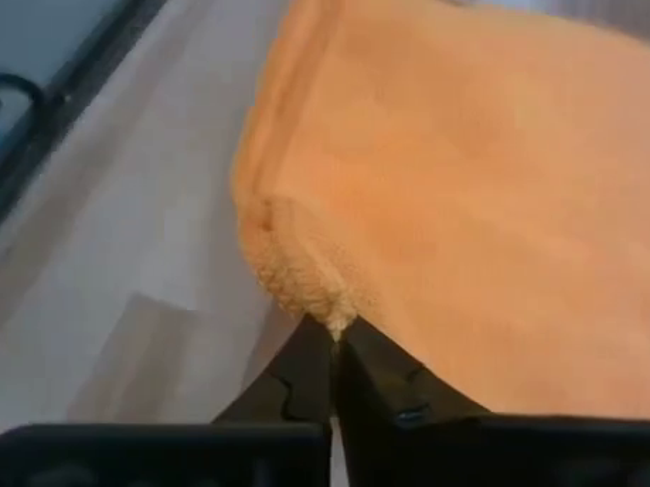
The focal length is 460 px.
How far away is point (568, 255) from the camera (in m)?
0.171

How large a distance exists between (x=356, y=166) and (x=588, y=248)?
0.289 feet

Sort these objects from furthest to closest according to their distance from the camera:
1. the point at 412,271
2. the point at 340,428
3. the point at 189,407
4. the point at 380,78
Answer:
the point at 380,78 → the point at 412,271 → the point at 189,407 → the point at 340,428

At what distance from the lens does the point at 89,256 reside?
0.147 meters

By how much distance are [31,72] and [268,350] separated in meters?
0.154

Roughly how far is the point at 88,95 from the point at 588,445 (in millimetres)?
200

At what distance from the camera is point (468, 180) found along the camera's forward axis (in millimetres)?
177

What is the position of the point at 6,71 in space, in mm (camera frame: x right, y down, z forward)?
(-134, -73, 179)

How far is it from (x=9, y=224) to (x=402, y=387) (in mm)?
147

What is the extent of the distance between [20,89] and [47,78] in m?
0.012

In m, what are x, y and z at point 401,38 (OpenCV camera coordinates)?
(0.032, -0.087, 0.200)

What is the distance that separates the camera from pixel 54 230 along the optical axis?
0.491 feet

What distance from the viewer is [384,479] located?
0.213 ft

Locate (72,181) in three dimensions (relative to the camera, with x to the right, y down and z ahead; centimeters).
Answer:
(-9.3, -2.3, 16.0)

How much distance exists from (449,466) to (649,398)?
0.139 meters

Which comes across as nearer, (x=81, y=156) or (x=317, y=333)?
(x=317, y=333)

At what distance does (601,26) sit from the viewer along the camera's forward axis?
246 millimetres

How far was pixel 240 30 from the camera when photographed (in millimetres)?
211

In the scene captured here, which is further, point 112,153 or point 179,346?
point 112,153

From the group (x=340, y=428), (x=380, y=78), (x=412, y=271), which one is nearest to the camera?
(x=340, y=428)

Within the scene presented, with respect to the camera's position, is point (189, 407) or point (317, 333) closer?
point (317, 333)

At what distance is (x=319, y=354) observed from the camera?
0.263ft

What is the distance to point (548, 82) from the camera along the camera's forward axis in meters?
0.207
